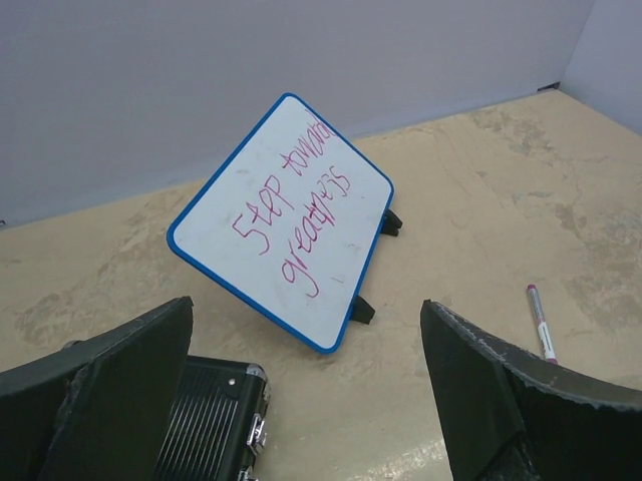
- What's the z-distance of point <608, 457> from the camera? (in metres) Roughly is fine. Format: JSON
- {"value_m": 0.05}
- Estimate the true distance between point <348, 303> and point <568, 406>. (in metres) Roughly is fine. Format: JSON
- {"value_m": 0.39}
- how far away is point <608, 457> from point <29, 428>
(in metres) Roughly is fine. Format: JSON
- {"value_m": 0.09}
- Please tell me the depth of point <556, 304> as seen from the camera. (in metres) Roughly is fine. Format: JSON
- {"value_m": 0.47}
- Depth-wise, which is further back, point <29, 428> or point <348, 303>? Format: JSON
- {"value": "point <348, 303>"}
